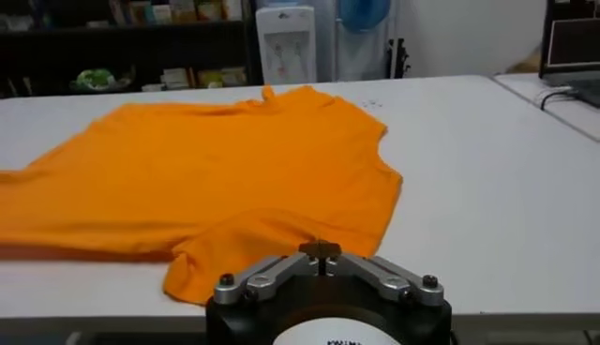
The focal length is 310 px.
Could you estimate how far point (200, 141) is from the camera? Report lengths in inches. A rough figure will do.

about 20 in

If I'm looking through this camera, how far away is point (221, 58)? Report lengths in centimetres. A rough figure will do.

about 200 cm

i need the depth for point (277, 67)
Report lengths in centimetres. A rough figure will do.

about 169 cm

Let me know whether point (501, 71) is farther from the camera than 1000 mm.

yes

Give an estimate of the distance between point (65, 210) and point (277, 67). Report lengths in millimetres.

about 1475 mm

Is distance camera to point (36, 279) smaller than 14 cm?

no

